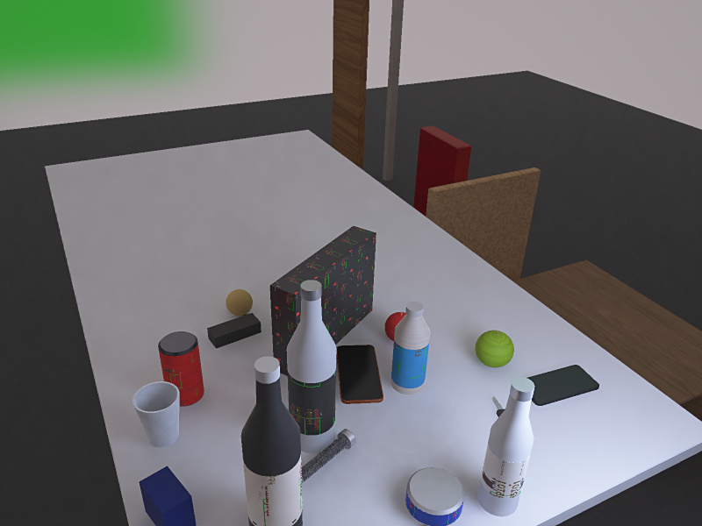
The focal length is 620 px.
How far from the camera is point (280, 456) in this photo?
767mm

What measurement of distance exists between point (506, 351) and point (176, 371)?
60.1cm

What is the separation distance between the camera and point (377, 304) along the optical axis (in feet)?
4.53

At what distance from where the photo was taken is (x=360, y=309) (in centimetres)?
130.4

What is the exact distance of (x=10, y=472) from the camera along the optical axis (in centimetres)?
188.8

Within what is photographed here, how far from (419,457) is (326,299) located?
33.1 centimetres

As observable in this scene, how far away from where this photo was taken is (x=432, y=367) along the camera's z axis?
3.933ft

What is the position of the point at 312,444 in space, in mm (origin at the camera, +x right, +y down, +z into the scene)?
(-62, 293, 998)

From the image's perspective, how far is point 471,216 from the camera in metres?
2.30

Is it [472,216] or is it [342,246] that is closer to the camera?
[342,246]

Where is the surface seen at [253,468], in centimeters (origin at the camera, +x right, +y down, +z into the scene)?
(-12.4, 26.0, 78.1)

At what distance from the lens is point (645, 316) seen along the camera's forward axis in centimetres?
222.6

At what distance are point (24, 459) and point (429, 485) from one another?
1553 millimetres

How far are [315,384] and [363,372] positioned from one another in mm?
250

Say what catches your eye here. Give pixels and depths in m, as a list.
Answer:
- bottle (312, 373): 0.922 m
- can (182, 366): 1.042 m

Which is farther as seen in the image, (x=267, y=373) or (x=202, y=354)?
(x=202, y=354)

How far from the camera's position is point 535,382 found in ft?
3.80

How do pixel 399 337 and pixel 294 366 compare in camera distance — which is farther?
pixel 399 337
